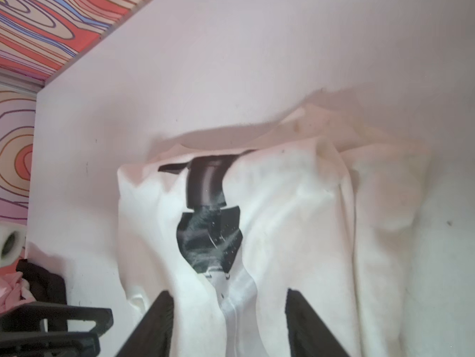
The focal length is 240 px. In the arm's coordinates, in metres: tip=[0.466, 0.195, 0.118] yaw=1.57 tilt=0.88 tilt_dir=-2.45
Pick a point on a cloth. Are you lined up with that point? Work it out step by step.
Cloth: pixel (292, 211)
Going straight down, the gripper lands at: (298, 265)
Gap right in the image ≈ -0.001 m
Gap up in the image ≈ 0.034 m
Image right, in the arm's axes = (cos(yaw), sin(yaw)) = (cos(1.57), sin(1.57)) = (0.001, 1.000)
Image up, in the arm's axes = (-sin(yaw), cos(yaw)) = (-1.000, 0.001)
Move = gap right * image right + gap up * image up = -0.001 * (0.001, 1.000) + 0.034 * (-1.000, 0.001) = (-0.034, -0.001) m
Goal = tip + move = (0.466, 0.195) + (-0.034, -0.001) = (0.432, 0.194) m
Length of the move = sqrt((-0.034)^2 + (-0.001)^2) = 0.034 m
Lined up (within 0.02 m)? 0.034 >= 0.02, so no
